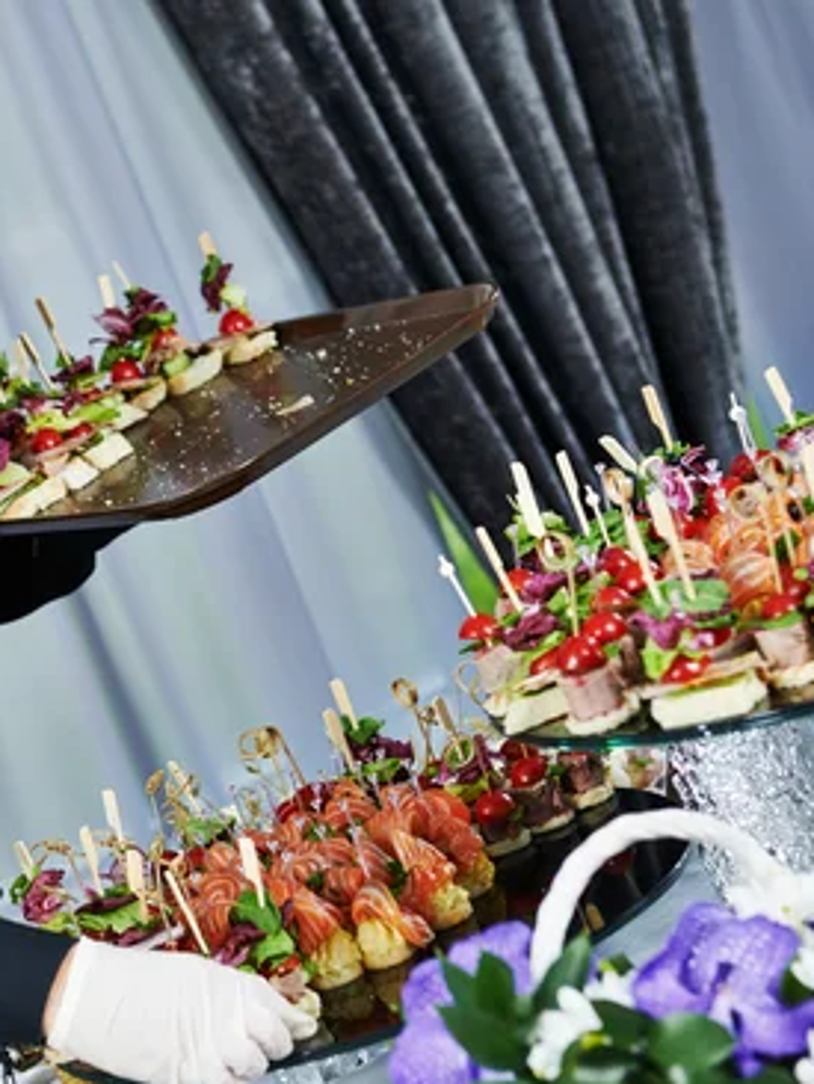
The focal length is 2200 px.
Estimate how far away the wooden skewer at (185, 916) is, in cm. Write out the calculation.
Endpoints: (166, 867), (206, 955)
Physical size ~ 8.8 cm
Size in pixels = sqrt((206 - 166)**2 + (955 - 867)**2) = 97 px
Depth = focal length * physical size / size in pixels = 2200 * 8.8 / 97 = 199.6 cm
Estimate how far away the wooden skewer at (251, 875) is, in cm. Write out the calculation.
Endpoints: (242, 835), (264, 906)
Physical size ~ 6.3 cm
Size in pixels = sqrt((264 - 242)**2 + (906 - 835)**2) = 74 px
Depth = focal length * physical size / size in pixels = 2200 * 6.3 / 74 = 187.3 cm
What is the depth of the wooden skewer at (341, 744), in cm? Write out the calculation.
Endpoints: (328, 708), (349, 772)
Physical size ~ 7.3 cm
Size in pixels = sqrt((349 - 328)**2 + (772 - 708)**2) = 67 px
Depth = focal length * physical size / size in pixels = 2200 * 7.3 / 67 = 239.7 cm
